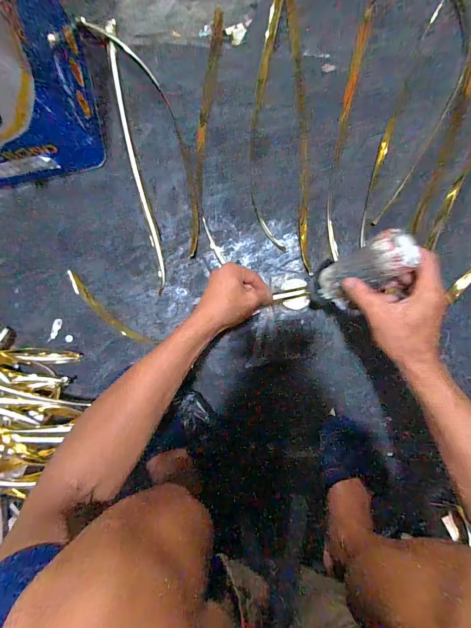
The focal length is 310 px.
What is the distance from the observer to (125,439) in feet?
1.04

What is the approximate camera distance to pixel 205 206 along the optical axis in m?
0.53

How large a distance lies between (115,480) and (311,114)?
0.60 m

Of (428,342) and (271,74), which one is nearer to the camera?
(428,342)

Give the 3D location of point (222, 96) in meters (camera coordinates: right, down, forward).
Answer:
(-0.022, -0.380, 0.536)

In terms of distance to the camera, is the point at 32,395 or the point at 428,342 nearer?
the point at 428,342

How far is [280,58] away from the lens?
0.52 meters

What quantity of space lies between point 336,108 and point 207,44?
253mm

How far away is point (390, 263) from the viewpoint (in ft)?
1.10

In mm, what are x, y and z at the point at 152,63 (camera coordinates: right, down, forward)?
(-140, -425, 522)

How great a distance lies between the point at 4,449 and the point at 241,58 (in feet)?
2.48

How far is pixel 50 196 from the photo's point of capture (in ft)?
1.67

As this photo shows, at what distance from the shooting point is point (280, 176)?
0.53m

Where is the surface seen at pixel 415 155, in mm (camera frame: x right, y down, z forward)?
(293, -258, 500)

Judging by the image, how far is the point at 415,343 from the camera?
0.33 meters

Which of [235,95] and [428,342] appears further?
[235,95]

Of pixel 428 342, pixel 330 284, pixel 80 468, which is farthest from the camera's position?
pixel 330 284

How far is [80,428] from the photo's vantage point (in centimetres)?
30.6

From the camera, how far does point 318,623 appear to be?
301mm

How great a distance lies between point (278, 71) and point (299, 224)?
0.26 meters

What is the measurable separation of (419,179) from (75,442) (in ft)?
2.02

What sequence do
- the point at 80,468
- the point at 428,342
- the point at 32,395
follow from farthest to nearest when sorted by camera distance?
the point at 32,395 > the point at 428,342 > the point at 80,468

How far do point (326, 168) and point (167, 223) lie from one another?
11.16 inches
